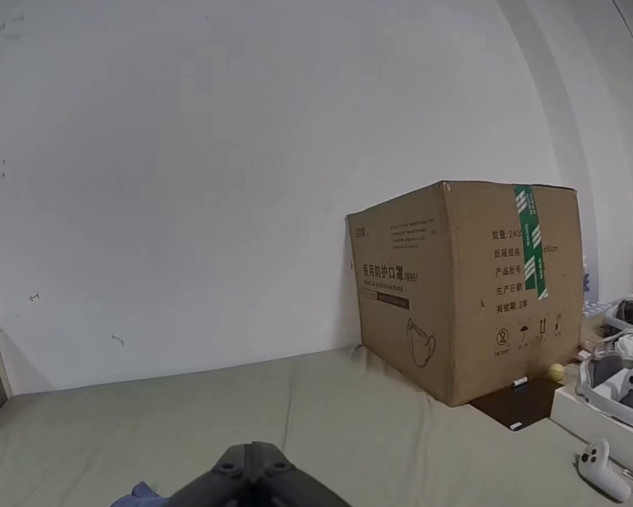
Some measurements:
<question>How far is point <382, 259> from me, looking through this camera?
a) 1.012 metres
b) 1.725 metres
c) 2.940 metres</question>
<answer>a</answer>
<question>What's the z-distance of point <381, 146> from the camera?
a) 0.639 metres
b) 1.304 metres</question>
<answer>b</answer>
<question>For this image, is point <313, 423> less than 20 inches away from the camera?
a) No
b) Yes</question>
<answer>a</answer>
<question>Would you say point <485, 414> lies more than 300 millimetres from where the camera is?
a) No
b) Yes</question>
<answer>b</answer>
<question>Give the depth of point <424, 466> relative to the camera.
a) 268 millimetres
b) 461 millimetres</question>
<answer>b</answer>
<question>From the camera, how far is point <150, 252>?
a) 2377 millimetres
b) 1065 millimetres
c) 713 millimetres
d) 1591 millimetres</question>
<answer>b</answer>
